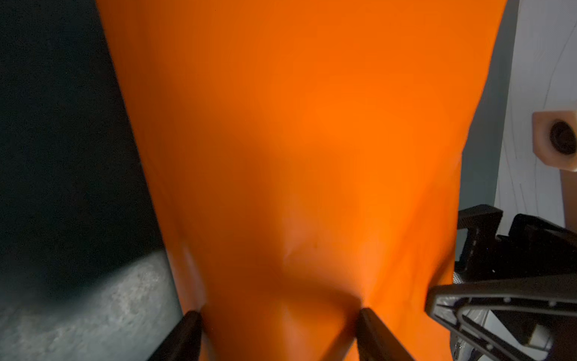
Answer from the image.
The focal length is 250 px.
Looking through the camera, the point at <75, 269> is about 9.6 centimeters away.
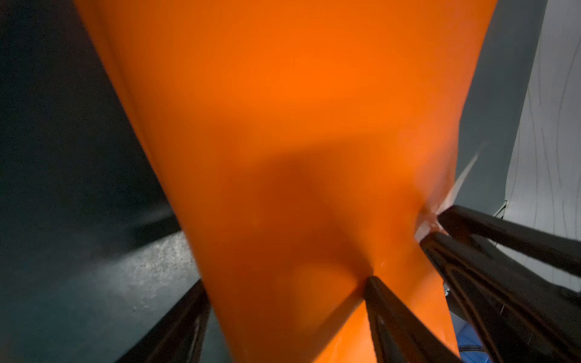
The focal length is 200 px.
Looking through the camera, the point at <127, 316> is about 10.9 centimeters away.
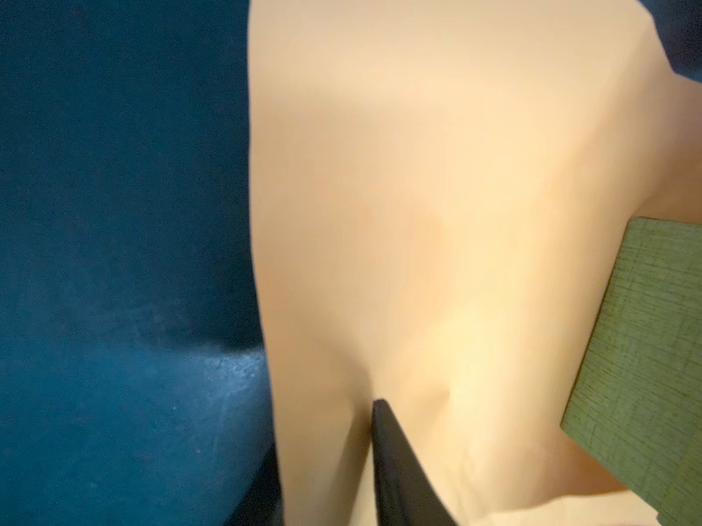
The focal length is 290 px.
Looking through the camera, the point at <173, 338> is about 11.0 centimeters away.
